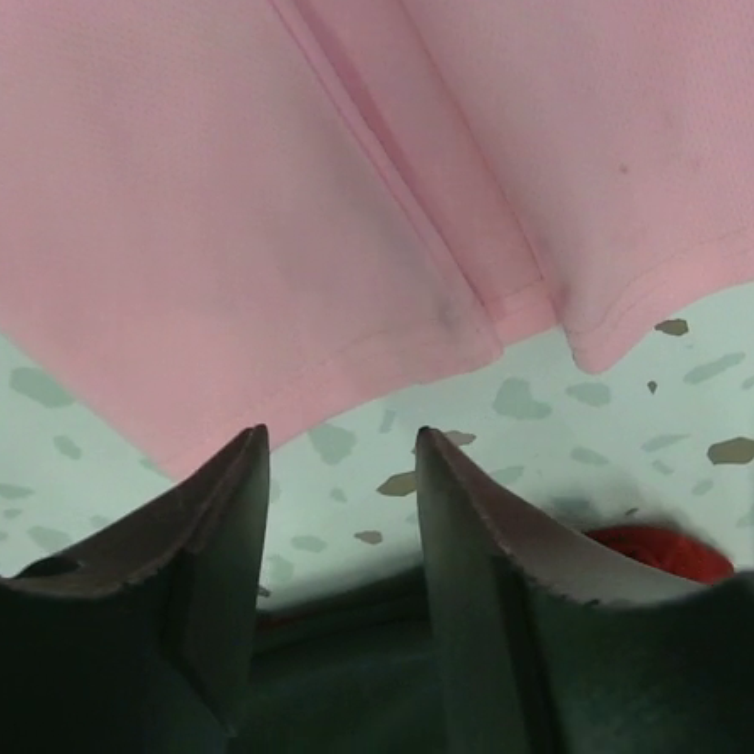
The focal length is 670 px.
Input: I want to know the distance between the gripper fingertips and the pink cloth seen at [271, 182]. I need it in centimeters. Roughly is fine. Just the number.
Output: 6
